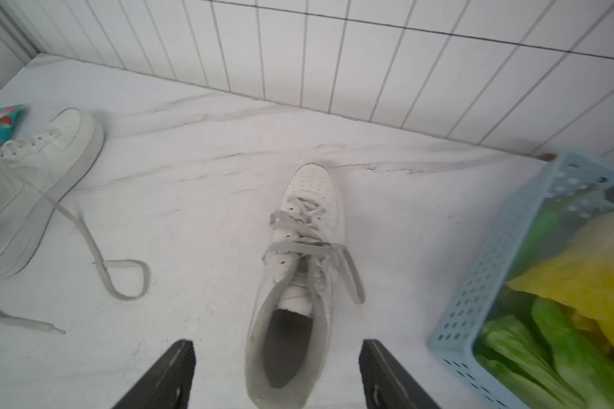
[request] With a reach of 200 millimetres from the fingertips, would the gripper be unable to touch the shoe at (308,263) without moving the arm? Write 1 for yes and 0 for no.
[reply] 0
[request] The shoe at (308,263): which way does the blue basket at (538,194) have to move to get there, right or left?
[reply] left
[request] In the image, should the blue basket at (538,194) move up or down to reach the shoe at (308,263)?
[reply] down
